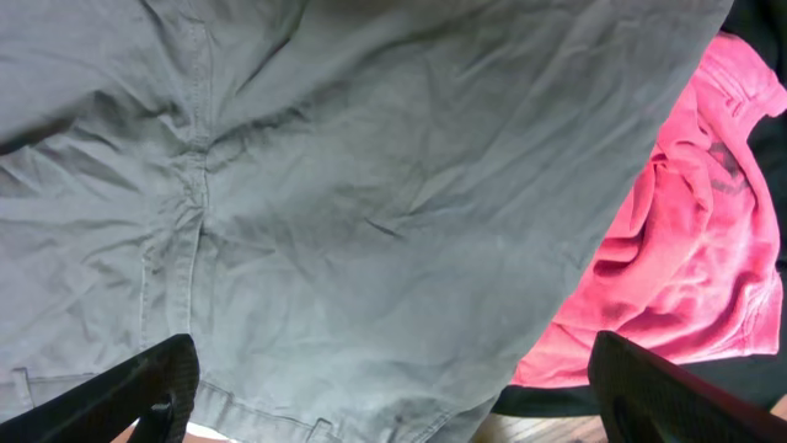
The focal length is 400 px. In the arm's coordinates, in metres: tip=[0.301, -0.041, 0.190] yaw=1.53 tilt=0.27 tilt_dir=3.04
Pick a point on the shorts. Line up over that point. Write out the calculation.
Shorts: at (368, 211)
Spot straight below the gripper: (386, 228)
Error right in the picture ≈ -0.014 m
Error up in the picture ≈ 0.012 m
Picture right, in the arm's axes = (cos(yaw), sin(yaw)) = (cos(1.53), sin(1.53)) = (0.041, 0.999)
Picture up, in the arm's axes = (-sin(yaw), cos(yaw)) = (-0.999, 0.041)
Move = error right × picture right + error up × picture up = -0.014 × (0.041, 0.999) + 0.012 × (-0.999, 0.041) = (-0.013, -0.013) m
New position = tip + move = (0.301, -0.041) + (-0.013, -0.013) = (0.288, -0.054) m
Distance to move = √((-0.013)² + (-0.013)²) = 0.018 m
Lined up already (within 0.02 m)? 0.018 < 0.02, so yes
